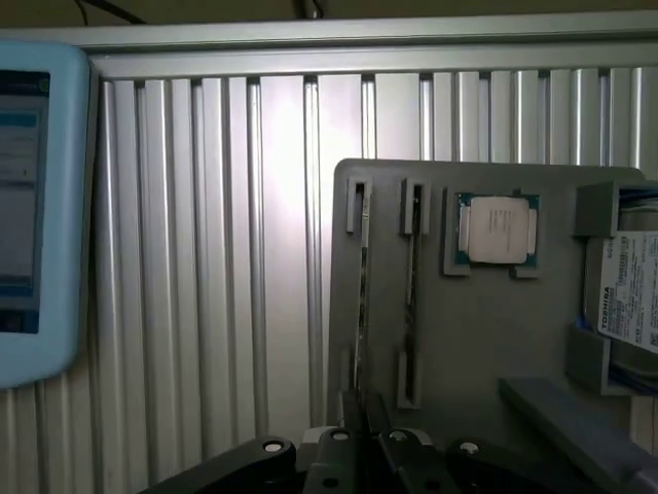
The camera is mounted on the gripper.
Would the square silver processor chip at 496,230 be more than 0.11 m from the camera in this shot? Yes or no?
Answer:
yes
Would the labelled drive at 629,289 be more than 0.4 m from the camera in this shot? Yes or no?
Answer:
no
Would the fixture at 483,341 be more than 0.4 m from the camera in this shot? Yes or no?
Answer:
no
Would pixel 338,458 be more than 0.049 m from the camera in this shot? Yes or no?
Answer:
yes
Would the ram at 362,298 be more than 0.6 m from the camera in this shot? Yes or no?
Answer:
no
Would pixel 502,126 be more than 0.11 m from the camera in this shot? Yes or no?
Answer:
yes
